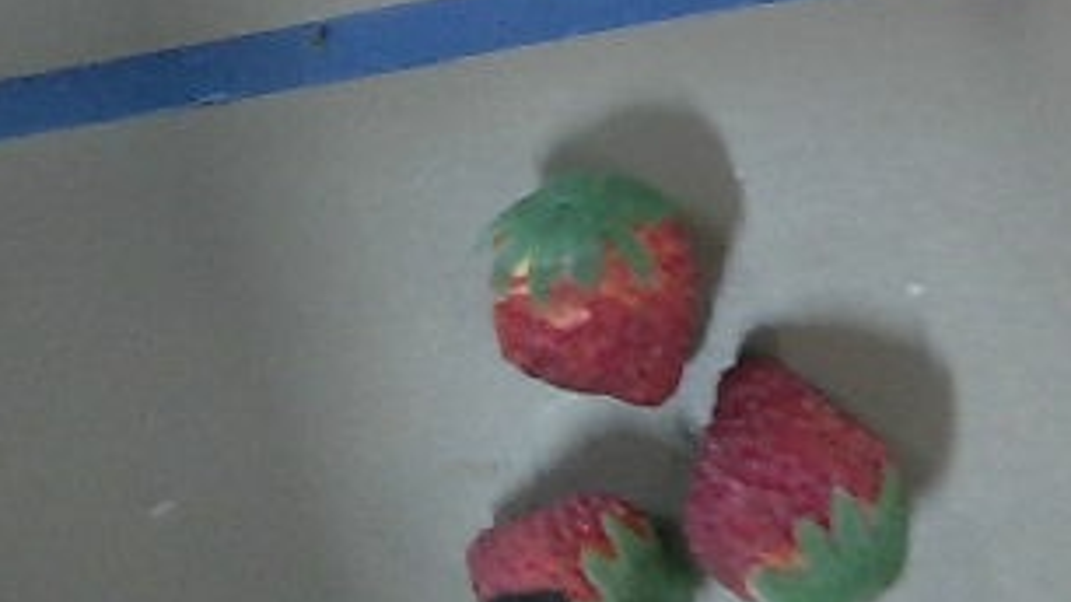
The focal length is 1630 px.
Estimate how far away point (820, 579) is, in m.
0.23
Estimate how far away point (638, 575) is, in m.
0.24
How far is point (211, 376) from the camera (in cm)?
27.1
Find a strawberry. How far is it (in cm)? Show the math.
Pixel: (792, 523)
Endpoints: (709, 428), (883, 589)
Apparent size = √((883 − 709)² + (589 − 428)²) = 237 px
True size ≈ 3.4 cm
Depth = focal length × true size ÷ apparent size = 1630 × 3.4 ÷ 237 = 23.4 cm
